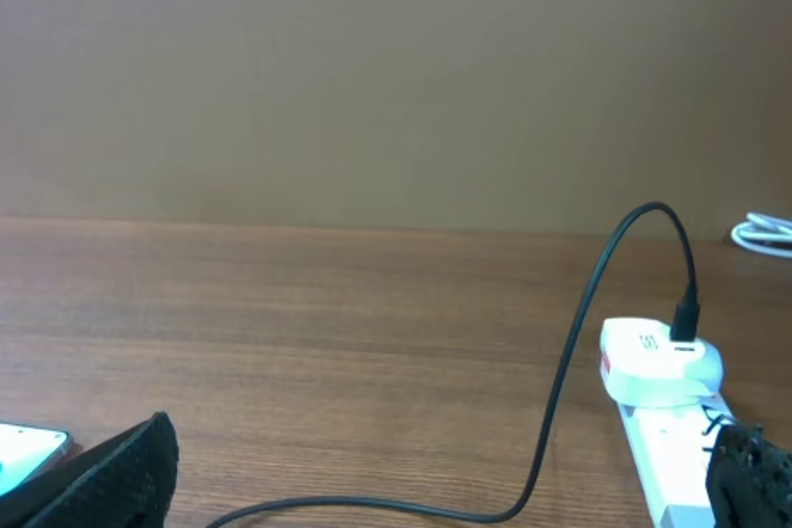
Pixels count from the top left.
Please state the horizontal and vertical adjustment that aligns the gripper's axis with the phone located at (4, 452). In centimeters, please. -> The alignment correction needed for the phone located at (4, 452) in gripper coordinates is 25.9 centimeters to the left and 17.1 centimeters down.
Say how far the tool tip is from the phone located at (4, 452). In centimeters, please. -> The fingertips are 35.3 centimeters from the phone located at (4, 452).
